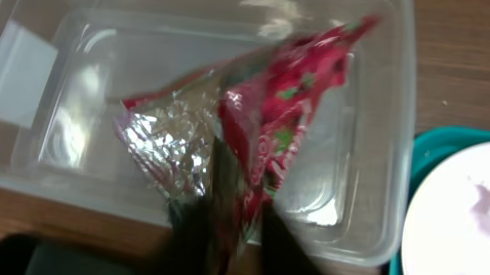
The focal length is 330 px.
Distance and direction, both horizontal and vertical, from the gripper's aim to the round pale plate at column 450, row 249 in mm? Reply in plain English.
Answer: About 168 mm right and 150 mm down.
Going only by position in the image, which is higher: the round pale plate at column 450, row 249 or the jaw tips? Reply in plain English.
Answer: In the image, the jaw tips appear higher than the round pale plate at column 450, row 249.
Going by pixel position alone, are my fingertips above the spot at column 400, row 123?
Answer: No.
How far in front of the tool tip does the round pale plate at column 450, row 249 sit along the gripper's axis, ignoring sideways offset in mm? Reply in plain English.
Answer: Close to 108 mm.
